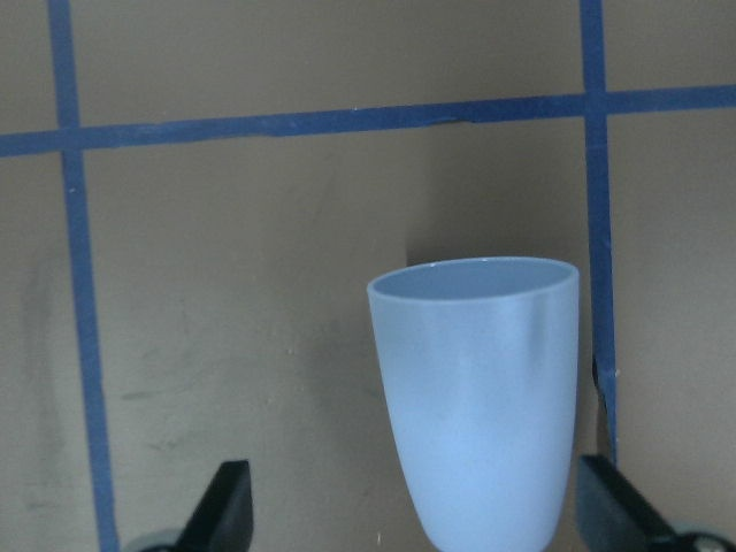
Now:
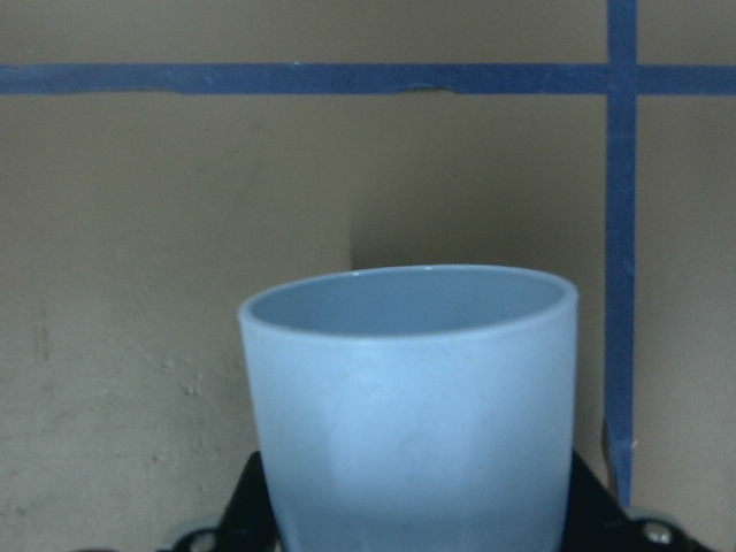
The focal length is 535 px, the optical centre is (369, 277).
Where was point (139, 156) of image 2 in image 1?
[244, 183]
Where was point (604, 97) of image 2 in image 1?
[582, 118]
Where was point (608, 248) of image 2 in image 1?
[591, 230]
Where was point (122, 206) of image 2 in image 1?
[234, 220]
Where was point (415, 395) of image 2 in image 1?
[463, 331]
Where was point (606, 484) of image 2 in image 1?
[597, 405]
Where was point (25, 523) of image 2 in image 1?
[175, 454]
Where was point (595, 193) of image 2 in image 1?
[579, 190]
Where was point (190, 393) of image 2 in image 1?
[290, 353]
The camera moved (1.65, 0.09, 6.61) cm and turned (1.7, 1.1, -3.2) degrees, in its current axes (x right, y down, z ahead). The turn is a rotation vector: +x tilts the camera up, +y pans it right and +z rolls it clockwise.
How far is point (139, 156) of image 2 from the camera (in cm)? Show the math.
Same point in image 1: (244, 183)
Lens distortion: small
Corrected for the turn = (244, 183) rotated by (-1.7, -1.1, 3.2) degrees = (239, 192)
Disparity in x = 239 - 139 = 100 px
Pixels from centre = 239 - 369 = -130 px
Depth = (focal length * move right - pixels from centre * move ahead) / disparity = (535 * 1.65 - (-130) * 6.61) / 100 = (882.75 - (-859.3)) / 100 = 1742.05 / 100 = 17.4 cm
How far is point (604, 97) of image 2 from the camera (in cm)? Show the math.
Same point in image 1: (582, 118)
Lens distortion: small
Corrected for the turn = (582, 118) rotated by (-1.7, -1.1, 3.2) degrees = (577, 148)
Disparity in y = 148 - 97 = 51 px
Pixels from centre = 148 - 277 = -129 px
Depth = (focal length * move down - pixels from centre * move ahead) / disparity = (535 * 0.09 - (-129) * 6.61) / 51 = (48.15 - (-852.69)) / 51 = 900.84 / 51 = 17.7 cm
